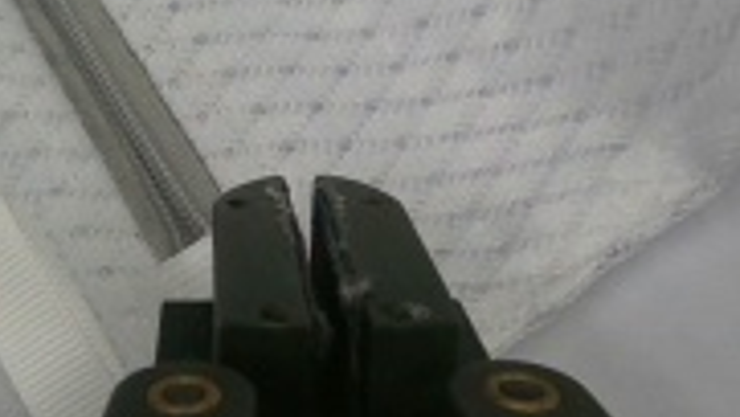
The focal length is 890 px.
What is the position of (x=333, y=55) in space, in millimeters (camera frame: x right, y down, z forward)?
(-6, -22, 132)

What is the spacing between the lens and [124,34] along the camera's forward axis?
135 mm

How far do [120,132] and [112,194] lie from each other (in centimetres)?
1.1

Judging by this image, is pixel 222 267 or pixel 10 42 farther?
pixel 10 42

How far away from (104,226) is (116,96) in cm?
2.4

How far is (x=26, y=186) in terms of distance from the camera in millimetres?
119

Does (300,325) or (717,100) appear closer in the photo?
(300,325)

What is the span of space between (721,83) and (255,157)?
5.9cm

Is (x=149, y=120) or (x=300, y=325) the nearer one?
(x=300, y=325)

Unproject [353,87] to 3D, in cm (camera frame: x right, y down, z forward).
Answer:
(-0.3, -1.7, 12.9)

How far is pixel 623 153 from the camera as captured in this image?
4.75 inches

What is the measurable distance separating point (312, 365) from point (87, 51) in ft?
0.26

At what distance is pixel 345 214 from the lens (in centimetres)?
9.0

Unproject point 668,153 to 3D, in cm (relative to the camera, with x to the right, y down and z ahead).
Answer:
(3.7, -0.7, 12.0)

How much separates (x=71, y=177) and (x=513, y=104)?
63mm

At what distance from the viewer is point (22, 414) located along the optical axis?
0.10 m

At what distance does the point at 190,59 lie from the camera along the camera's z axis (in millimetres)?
133

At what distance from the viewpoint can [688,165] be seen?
0.12 m

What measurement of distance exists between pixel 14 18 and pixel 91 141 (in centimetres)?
2.8

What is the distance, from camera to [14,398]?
96 mm

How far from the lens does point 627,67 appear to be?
124mm
